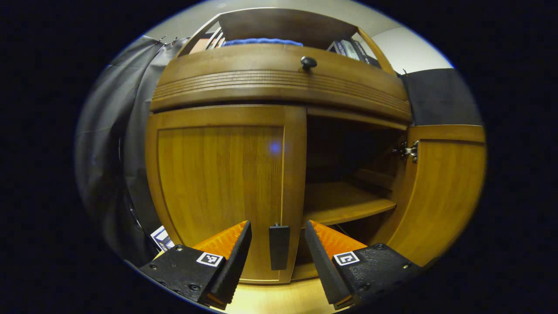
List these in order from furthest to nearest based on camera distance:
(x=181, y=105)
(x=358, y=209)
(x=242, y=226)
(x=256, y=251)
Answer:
(x=358, y=209) > (x=256, y=251) > (x=181, y=105) > (x=242, y=226)

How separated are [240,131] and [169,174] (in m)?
0.142

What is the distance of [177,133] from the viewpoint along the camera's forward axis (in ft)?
0.533

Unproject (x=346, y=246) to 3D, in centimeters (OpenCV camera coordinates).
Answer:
(5.3, 7.8, 8.0)

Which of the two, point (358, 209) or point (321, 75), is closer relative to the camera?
point (321, 75)

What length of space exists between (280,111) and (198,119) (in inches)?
4.50

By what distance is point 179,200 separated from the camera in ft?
0.587

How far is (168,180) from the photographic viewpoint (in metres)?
0.172

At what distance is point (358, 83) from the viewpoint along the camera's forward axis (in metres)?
0.180

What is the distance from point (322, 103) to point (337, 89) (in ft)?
0.128

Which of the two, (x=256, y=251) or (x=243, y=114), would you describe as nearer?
(x=243, y=114)

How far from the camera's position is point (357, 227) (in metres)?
0.397

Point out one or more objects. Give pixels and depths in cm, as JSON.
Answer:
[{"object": "shoe cabinet", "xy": [244, 183], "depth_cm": 18.5}]

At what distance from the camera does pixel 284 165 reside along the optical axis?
18.4cm

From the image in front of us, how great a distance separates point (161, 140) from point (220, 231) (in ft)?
0.647

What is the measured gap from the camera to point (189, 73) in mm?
150

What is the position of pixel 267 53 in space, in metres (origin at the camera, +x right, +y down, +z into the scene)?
(-0.018, -0.187, 0.160)

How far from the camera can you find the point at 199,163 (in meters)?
0.174
